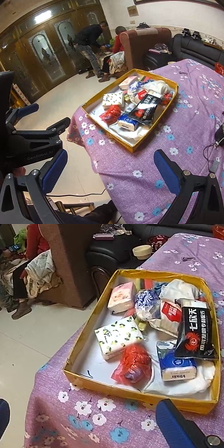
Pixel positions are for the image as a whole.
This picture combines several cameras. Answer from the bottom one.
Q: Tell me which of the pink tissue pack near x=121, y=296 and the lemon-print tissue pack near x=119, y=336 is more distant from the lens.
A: the pink tissue pack
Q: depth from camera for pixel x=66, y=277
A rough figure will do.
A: about 152cm
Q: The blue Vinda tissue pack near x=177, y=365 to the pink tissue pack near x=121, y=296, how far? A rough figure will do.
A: about 20cm
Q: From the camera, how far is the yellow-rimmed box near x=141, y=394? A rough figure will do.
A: about 24cm
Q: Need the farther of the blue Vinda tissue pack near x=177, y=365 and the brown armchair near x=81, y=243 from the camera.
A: the brown armchair
